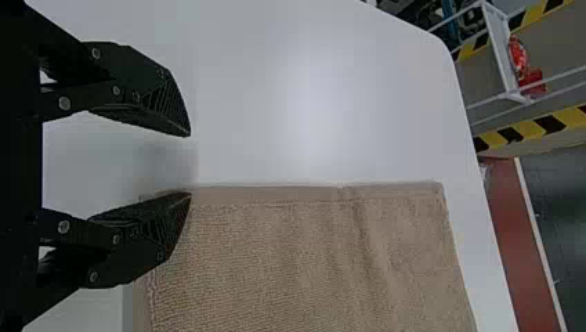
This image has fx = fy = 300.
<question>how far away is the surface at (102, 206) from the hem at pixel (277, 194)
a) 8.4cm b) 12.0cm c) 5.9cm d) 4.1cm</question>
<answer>b</answer>
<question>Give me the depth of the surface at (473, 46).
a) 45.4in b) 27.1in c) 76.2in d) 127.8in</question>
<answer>c</answer>
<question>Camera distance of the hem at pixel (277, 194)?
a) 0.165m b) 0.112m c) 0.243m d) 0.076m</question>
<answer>c</answer>
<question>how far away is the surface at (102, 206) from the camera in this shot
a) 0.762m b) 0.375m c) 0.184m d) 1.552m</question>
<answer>c</answer>
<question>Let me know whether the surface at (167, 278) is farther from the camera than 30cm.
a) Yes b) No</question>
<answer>b</answer>
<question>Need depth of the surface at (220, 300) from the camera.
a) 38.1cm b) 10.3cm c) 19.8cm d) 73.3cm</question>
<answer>c</answer>
